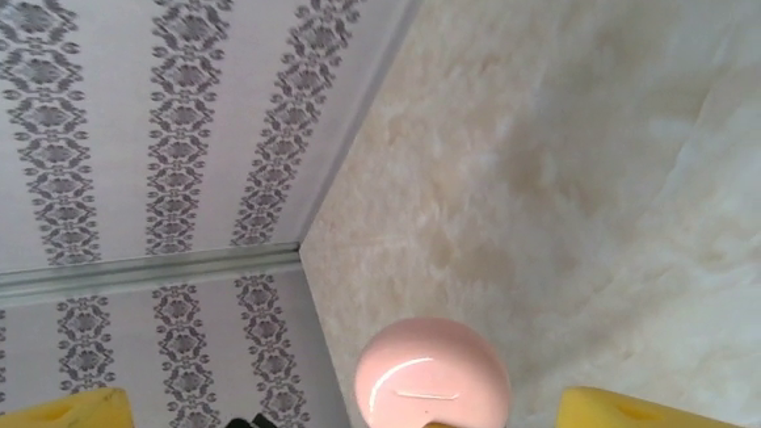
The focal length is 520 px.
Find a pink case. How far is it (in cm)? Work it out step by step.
Pixel: (432, 382)
Edge pixels: (354, 383), (508, 385)
Apparent size = √((508 − 354)² + (385 − 383)²) = 154 px
Real size ≈ 4.7 cm
Distance from the camera = focal length × real size / apparent size = 520 × 4.7 / 154 = 15.9 cm
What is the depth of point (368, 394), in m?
0.162
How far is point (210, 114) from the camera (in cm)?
59.7
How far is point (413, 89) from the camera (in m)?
0.521
